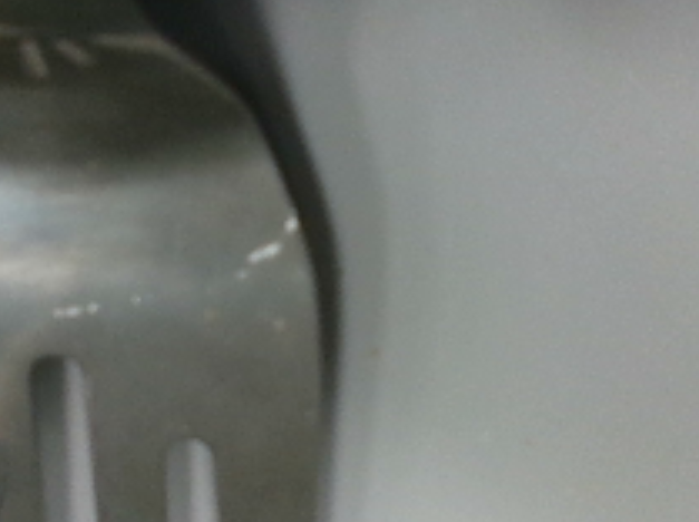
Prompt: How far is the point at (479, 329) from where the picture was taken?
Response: Approximately 8.9 cm.

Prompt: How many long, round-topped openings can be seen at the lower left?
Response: There are two openings.

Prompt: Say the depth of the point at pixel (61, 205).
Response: Depth: 7.2 cm.

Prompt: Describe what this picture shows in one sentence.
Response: A blurry close-up shows part of a silvery metal utensil with slots, beside a plain pale grey-white surface.

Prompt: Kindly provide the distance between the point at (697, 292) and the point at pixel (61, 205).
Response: About 5.4 cm.

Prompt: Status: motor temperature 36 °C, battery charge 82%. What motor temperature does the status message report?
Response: The motor temperature is 36 °C.

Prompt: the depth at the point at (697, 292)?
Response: Roughly 9.1 cm from the viewpoint.

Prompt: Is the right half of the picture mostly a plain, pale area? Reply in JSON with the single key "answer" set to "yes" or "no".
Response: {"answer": "yes"}

